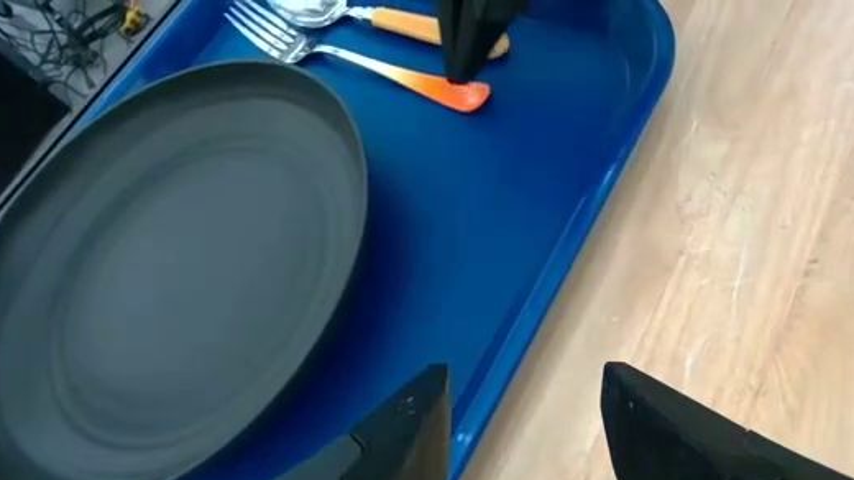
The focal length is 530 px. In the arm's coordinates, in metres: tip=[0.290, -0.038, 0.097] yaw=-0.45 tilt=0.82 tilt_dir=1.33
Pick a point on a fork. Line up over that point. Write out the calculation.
Fork: at (362, 63)
Spot straight below the gripper: (561, 471)
Gap right in the image ≈ -0.106 m
Gap up in the image ≈ 0.250 m
Image right, in the arm's axes = (cos(yaw), sin(yaw)) = (cos(-0.45), sin(-0.45)) = (0.900, -0.435)
Image up, in the arm's axes = (-sin(yaw), cos(yaw)) = (0.435, 0.900)
Move = gap right × image right + gap up × image up = -0.106 × (0.900, -0.435) + 0.250 × (0.435, 0.900) = (0.013, 0.271) m
Target = tip + move = (0.290, -0.038) + (0.013, 0.271) = (0.303, 0.233) m
Length of the move = √(0.013² + 0.271²) = 0.271 m
Lined up to begin with (within 0.02 m)? 0.271 ≥ 0.02, so no
